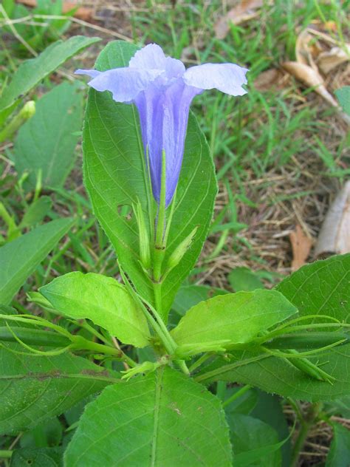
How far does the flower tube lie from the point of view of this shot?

Seen from the camera, the flower tube lies at a depth of 26.7 centimeters.

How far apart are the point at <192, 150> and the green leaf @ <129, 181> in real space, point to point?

The vector from the point at <192, 150> to the green leaf @ <129, 181> has a length of 2.6 centimeters.

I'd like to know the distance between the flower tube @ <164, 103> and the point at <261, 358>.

The distance from the flower tube @ <164, 103> to the point at <261, 358> is 9.6 centimeters.

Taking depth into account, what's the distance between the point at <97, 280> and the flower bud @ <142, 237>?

distance from the point at <97, 280> to the flower bud @ <142, 237> is roughly 2.1 centimeters

